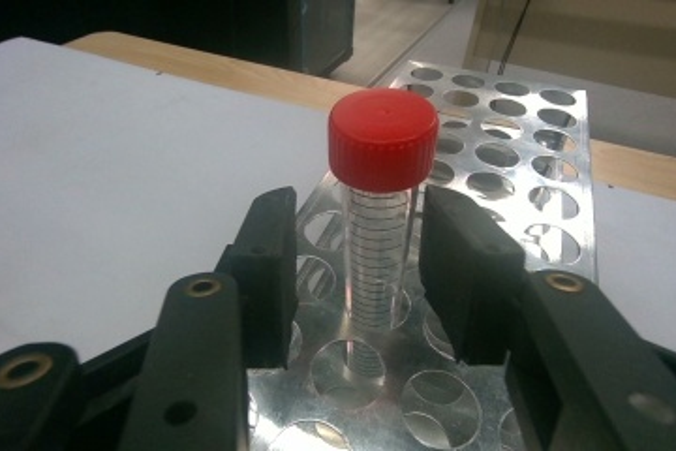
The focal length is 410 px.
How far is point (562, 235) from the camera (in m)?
0.142
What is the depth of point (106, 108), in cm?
34.7
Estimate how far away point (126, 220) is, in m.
0.249
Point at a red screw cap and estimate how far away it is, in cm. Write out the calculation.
Location: (384, 119)
Opposite edges: (329, 139), (436, 139)
Size in the image = 436 − 329 = 107 px
Real size ≈ 1.7 cm
Depth = focal length × real size / size in the image = 410 × 1.7 / 107 = 6.5 cm
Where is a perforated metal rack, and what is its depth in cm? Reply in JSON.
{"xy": [425, 403], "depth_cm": 9.9}
